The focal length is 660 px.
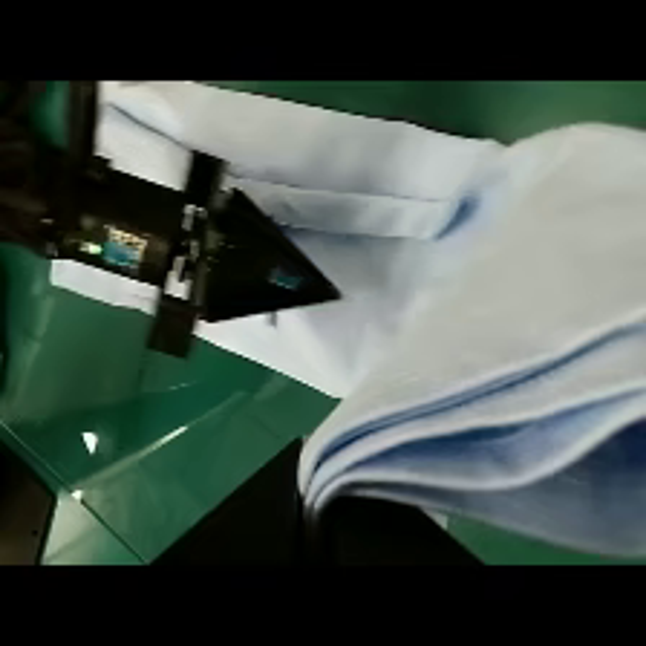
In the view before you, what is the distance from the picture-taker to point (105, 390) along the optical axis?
64.5 centimetres

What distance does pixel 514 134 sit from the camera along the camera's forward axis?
1.217ft

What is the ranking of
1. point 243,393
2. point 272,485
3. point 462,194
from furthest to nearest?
point 243,393 > point 462,194 > point 272,485

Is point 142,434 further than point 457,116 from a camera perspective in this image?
Yes

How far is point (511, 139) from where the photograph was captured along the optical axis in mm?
371

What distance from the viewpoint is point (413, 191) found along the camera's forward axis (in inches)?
15.32

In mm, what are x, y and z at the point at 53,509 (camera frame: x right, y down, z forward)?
(-248, 164, 723)

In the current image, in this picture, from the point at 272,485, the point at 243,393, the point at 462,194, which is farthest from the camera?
the point at 243,393

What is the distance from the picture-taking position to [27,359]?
721mm

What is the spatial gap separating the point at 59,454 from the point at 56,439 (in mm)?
16

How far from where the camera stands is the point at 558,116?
357 millimetres

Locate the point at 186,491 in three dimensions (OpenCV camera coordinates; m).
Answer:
(-0.085, 0.119, 0.593)

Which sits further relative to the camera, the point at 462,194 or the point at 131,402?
the point at 131,402

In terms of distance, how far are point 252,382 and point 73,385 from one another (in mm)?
242

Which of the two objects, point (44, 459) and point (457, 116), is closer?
point (457, 116)

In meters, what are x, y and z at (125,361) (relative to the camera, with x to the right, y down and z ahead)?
(-0.145, 0.003, 0.620)

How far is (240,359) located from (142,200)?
0.230m

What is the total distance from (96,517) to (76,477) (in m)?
0.048

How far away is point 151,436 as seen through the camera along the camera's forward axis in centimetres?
61.2

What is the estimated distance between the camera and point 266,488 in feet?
0.438

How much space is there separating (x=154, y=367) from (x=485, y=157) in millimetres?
346

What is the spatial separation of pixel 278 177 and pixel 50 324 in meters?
0.362

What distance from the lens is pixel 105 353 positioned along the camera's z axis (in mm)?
637
